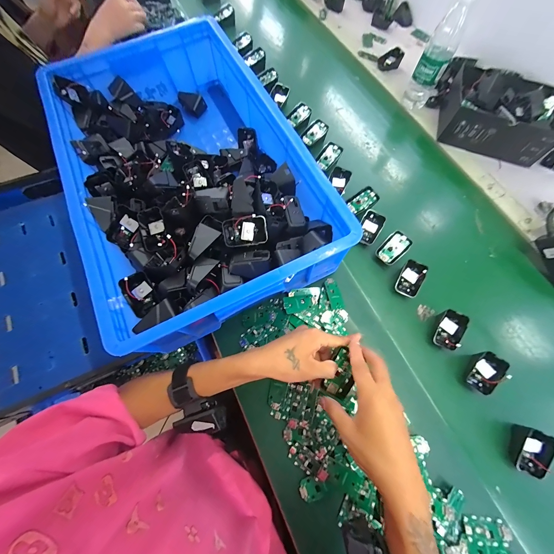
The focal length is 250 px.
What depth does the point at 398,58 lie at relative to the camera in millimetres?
738

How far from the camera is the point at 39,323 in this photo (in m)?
0.655

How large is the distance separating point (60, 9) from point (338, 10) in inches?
34.43

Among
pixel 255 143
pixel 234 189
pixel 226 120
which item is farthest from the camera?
pixel 226 120

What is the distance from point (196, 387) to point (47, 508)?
0.155 m

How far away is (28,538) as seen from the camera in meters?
0.173

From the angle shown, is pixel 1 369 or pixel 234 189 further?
pixel 1 369

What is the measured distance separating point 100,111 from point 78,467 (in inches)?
27.51

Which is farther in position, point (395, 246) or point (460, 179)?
point (460, 179)

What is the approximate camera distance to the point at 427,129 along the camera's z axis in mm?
656

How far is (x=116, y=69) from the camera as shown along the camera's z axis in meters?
0.579

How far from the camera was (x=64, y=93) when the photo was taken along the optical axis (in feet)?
1.737

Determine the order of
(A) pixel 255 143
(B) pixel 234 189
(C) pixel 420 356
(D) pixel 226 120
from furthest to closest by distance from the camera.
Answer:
(D) pixel 226 120 → (A) pixel 255 143 → (C) pixel 420 356 → (B) pixel 234 189

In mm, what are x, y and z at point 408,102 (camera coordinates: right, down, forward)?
(366, -484, 685)

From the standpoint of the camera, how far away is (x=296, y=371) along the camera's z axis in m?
0.315

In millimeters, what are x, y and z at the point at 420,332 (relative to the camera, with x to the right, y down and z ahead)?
(282, 110, 484)

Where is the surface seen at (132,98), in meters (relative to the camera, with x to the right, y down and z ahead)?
(-0.350, -0.430, 0.596)

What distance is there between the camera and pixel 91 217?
1.388ft

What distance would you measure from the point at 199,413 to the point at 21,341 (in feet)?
2.058

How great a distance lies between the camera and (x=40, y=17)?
0.732 meters

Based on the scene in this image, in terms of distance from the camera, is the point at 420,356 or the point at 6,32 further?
the point at 6,32

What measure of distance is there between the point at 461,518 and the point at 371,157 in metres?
0.717

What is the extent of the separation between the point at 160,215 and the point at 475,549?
690 millimetres
